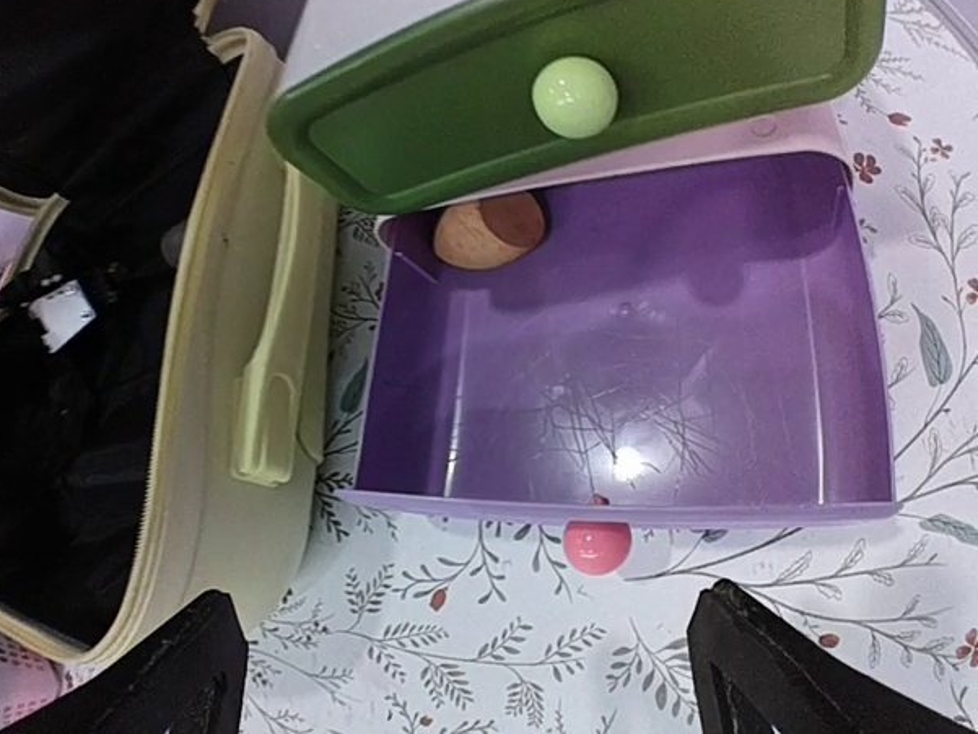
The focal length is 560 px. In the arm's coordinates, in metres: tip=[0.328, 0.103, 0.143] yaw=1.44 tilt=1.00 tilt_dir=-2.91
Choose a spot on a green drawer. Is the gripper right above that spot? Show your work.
Green drawer: pixel (705, 38)
Going straight down, the gripper lands at: (630, 599)
Offset right in the picture ≈ 0.075 m
Offset up in the picture ≈ 0.133 m
Picture right, in the arm's axes = (cos(yaw), sin(yaw)) = (cos(1.44), sin(1.44)) = (0.130, 0.991)
Picture up, in the arm's axes = (-sin(yaw), cos(yaw)) = (-0.991, 0.130)
Move = offset right · picture right + offset up · picture up = 0.075 · (0.130, 0.991) + 0.133 · (-0.991, 0.130) = (-0.122, 0.092) m
New position = tip + move = (0.328, 0.103) + (-0.122, 0.092) = (0.206, 0.195) m
Distance to move = √((-0.122)² + 0.092²) = 0.153 m
Lined up (within 0.02 m)? 0.153 ≥ 0.02, so no
